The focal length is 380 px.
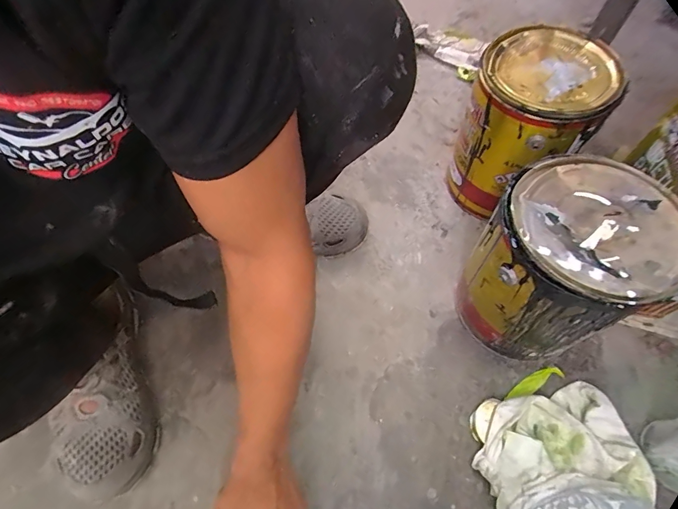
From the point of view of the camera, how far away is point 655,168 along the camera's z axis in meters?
0.407

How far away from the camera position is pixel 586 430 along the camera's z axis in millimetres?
426

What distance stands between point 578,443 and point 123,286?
0.599 metres

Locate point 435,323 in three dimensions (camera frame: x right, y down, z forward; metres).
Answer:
(0.130, 0.093, 0.519)

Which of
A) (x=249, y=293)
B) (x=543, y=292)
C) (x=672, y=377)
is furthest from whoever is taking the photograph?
(x=672, y=377)

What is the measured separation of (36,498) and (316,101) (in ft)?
1.819

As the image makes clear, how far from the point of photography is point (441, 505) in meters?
0.417

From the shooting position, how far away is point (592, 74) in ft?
1.405

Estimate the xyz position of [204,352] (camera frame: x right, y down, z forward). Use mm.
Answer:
(-184, 135, 529)

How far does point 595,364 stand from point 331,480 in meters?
0.351

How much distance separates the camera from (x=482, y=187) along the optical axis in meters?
0.538

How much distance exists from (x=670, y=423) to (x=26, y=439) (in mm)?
743

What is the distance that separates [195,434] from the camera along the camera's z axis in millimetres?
477

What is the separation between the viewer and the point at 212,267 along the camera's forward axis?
0.587m

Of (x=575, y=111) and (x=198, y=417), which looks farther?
(x=198, y=417)

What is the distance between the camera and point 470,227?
58.3cm

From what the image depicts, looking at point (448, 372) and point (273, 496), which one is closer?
point (273, 496)

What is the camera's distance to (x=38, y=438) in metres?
0.471

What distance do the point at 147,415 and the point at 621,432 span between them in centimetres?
54.4

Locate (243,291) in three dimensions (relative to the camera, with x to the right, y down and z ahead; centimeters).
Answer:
(-7.1, 2.7, 28.3)

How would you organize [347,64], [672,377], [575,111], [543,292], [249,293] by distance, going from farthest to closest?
[672,377], [575,111], [543,292], [249,293], [347,64]

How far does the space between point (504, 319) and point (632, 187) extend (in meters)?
0.171
